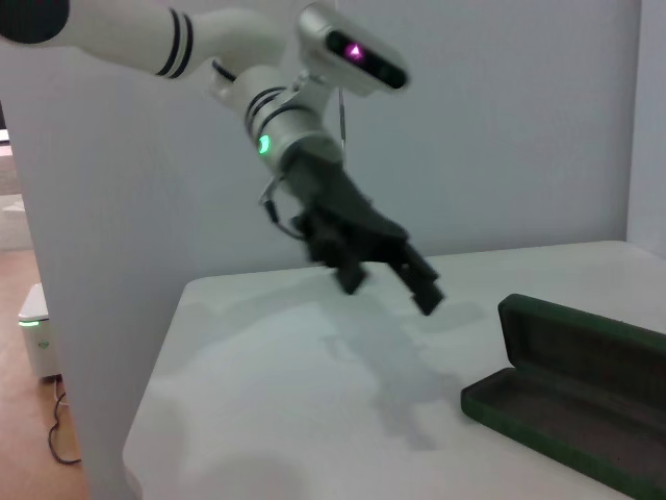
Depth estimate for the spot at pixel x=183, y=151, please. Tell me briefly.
Somewhere near 76.1 centimetres.

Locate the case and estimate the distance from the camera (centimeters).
x=562, y=400, 46.6 centimetres

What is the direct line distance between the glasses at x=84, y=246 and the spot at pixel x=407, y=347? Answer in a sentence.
This photo doesn't show any glasses.

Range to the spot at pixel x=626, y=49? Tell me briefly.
Roughly 81.3 centimetres from the viewpoint.

